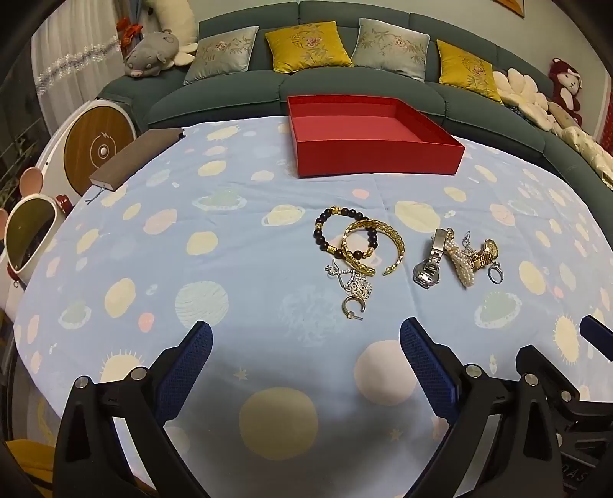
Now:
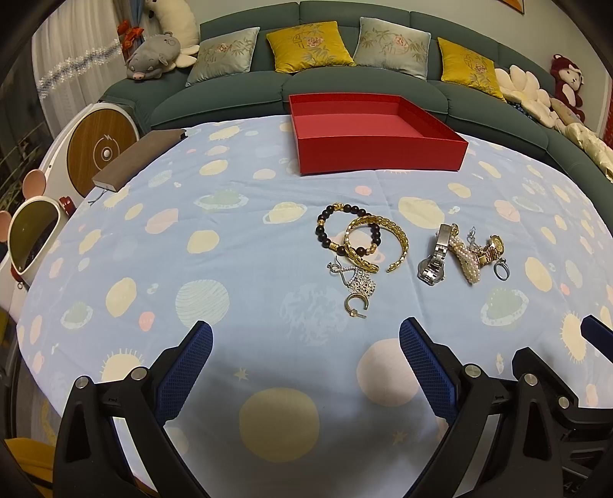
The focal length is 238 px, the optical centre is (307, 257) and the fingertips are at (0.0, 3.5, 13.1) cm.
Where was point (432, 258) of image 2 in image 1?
[427, 262]
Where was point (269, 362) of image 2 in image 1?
[268, 362]
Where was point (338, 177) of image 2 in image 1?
[335, 180]
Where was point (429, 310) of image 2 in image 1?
[425, 312]
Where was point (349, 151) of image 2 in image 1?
[347, 154]
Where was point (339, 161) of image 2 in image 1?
[337, 164]
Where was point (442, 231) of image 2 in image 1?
[437, 235]
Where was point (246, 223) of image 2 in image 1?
[245, 224]
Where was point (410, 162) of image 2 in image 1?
[407, 165]
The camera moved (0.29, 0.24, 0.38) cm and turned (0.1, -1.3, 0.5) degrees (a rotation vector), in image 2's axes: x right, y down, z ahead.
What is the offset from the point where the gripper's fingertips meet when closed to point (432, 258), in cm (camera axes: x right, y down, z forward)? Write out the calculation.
In image 1: (427, 262)
Lens distortion: too large to triangulate
Depth by eye ~ 18.6 cm
Right of the camera ~ 10.8 cm
Down from the camera ~ 0.1 cm
Offset = (right, down, depth) - fingertips = (10.8, 0.1, 18.6) - (0.0, 3.5, 13.1) = (10.8, -3.4, 5.5) cm
Between the fingers? no
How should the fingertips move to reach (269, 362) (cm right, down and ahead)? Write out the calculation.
In image 1: (268, 362)
Lens distortion: small
Corrected for the turn = (268, 362) rotated by (-0.1, 1.3, -0.5) degrees = (274, 362)
Disparity in x = 274 - 269 = 5 px, too small to triangulate
Depth by eye ~ 14.9 cm
Right of the camera ~ -2.6 cm
Down from the camera ~ 7.1 cm
Offset = (right, down, depth) - fingertips = (-2.6, 7.1, 14.9) - (0.0, 3.5, 13.1) = (-2.6, 3.6, 1.8) cm
Between the fingers? no
